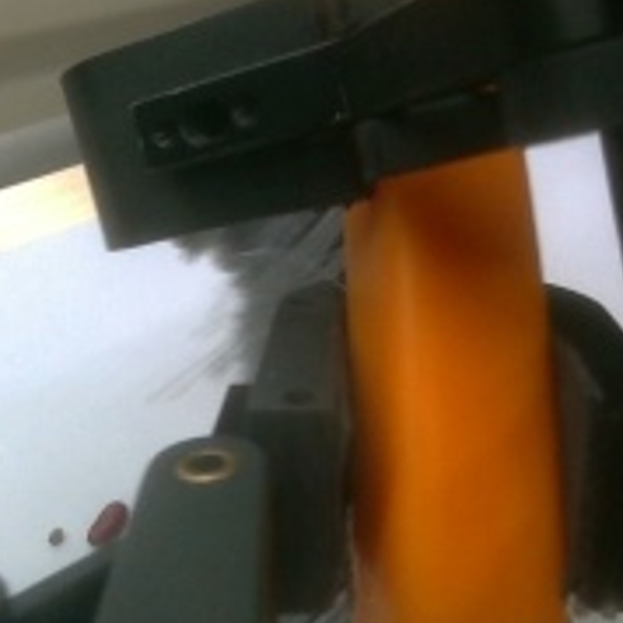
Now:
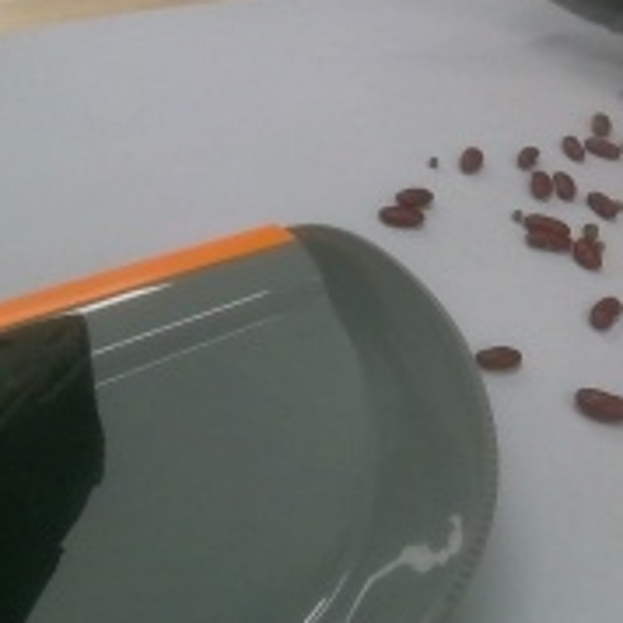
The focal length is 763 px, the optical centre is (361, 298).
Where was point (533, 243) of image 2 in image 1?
out of view
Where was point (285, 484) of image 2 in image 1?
out of view
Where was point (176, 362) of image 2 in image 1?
out of view
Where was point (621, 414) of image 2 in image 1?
out of view
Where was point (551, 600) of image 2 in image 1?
out of view
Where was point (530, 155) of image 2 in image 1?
hidden
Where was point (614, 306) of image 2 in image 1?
out of view
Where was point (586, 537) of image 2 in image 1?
out of view
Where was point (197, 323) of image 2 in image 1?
out of view
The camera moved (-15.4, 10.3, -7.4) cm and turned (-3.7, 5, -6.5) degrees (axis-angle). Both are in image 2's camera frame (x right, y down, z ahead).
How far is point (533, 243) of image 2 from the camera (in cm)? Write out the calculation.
Same point in image 1: out of view, so can't triangulate
Depth ≈ 27.6 cm
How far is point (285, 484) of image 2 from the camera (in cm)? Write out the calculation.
Same point in image 1: out of view, so can't triangulate
Depth ≈ 18.5 cm
